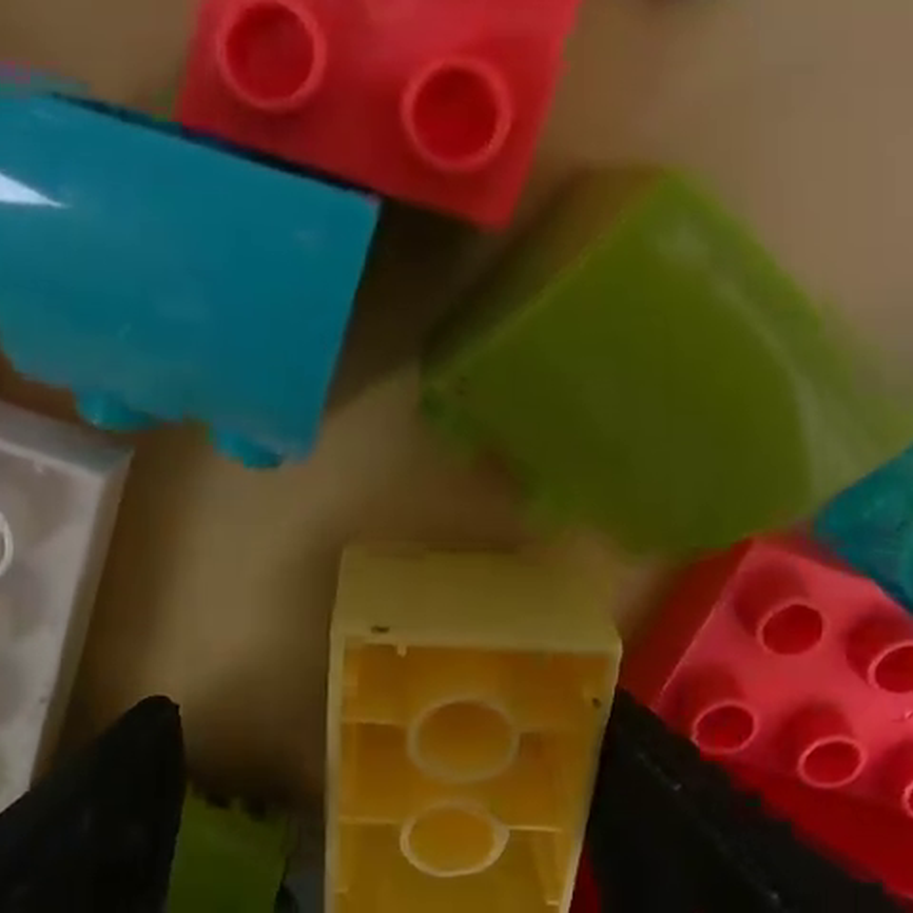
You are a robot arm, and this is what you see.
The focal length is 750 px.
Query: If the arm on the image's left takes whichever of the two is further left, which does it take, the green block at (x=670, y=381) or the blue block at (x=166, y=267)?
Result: The blue block
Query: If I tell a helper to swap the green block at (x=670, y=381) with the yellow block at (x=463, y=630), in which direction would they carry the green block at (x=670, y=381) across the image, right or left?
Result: Left
